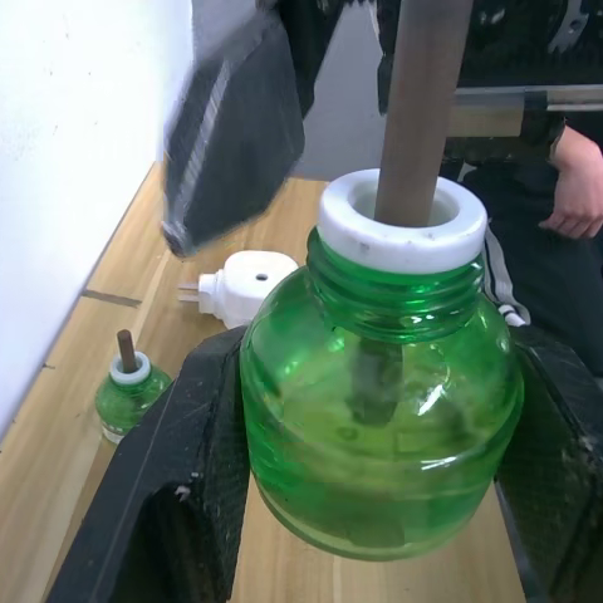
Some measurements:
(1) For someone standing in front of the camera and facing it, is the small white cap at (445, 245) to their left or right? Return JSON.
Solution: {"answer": "left"}
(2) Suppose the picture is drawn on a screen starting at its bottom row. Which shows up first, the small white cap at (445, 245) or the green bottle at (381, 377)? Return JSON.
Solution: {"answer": "the green bottle"}
